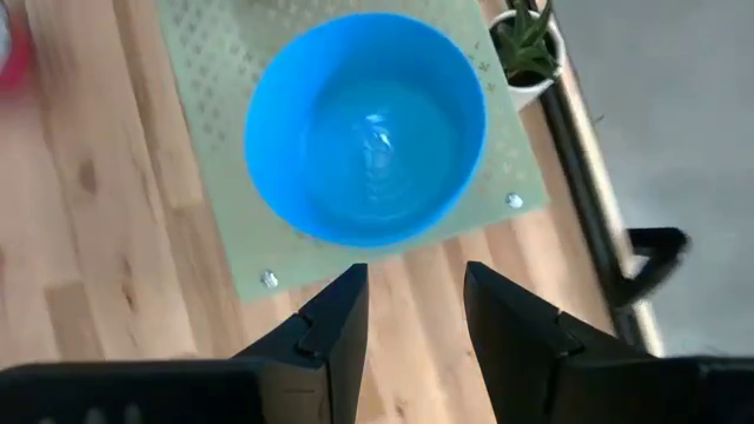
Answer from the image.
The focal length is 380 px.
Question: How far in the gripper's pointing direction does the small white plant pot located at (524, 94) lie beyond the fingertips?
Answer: Around 25.8cm

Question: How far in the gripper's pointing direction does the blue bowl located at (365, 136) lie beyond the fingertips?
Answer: Around 15.2cm

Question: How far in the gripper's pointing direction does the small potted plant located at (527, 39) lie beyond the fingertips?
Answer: Around 25.9cm

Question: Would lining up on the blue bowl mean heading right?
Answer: No

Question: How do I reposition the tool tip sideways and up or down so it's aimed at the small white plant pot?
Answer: Right by 11.3cm and up by 3.6cm

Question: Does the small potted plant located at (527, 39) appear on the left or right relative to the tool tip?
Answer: Right

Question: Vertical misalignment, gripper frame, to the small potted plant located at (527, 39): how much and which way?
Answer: Up by 8.2cm

